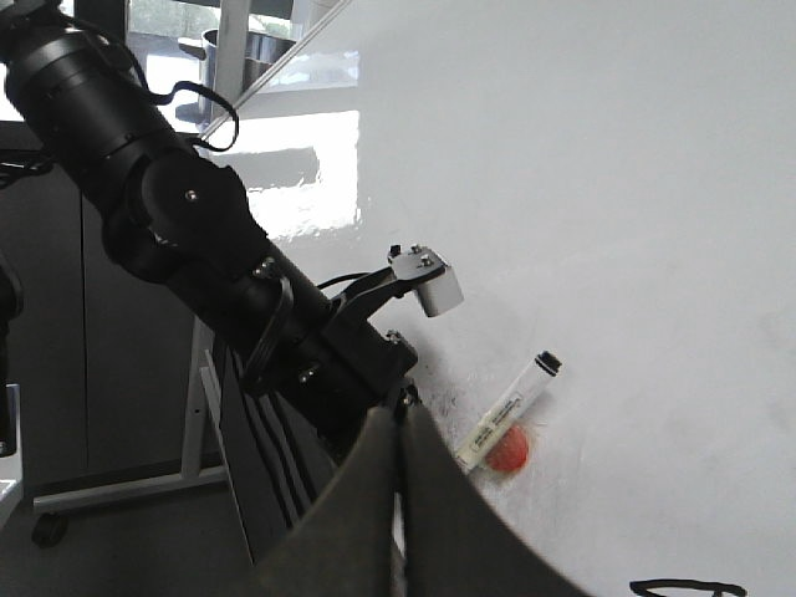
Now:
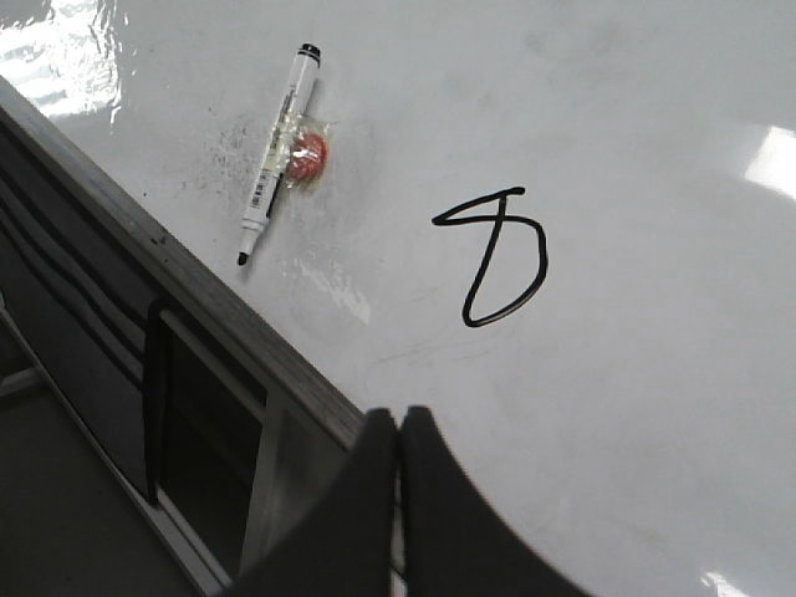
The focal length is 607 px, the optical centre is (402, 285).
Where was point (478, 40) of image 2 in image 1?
[712, 390]
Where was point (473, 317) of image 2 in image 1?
out of view
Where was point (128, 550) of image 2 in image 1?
out of view
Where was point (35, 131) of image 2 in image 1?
hidden
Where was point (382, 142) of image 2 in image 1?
[588, 466]
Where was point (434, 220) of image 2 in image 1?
[632, 586]
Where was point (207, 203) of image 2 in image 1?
hidden
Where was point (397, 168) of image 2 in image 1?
[600, 503]
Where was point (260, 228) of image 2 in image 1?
hidden
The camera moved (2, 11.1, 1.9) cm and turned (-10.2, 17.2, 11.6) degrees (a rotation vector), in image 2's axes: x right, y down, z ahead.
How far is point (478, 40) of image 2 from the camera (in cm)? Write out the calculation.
Same point in image 1: (712, 390)
Lens distortion: small
Corrected for the turn = (712, 390) rotated by (10.2, -17.2, -11.6) degrees = (509, 236)
Parallax in y = 236 − 40 = 196 px
Pixels from centre = 236 − 285 = -49 px
Depth = (focal length × move down − pixels from centre × move ahead) ÷ parallax = (607 × 11.1 − (-49) × 1.9) ÷ 196 = (6737.7 − (-93.1)) ÷ 196 = 6830.8 ÷ 196 = 34.9 cm
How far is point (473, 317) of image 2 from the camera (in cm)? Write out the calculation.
Same point in image 1: out of view, so can't triangulate
Depth by eye ≈ 31.0 cm
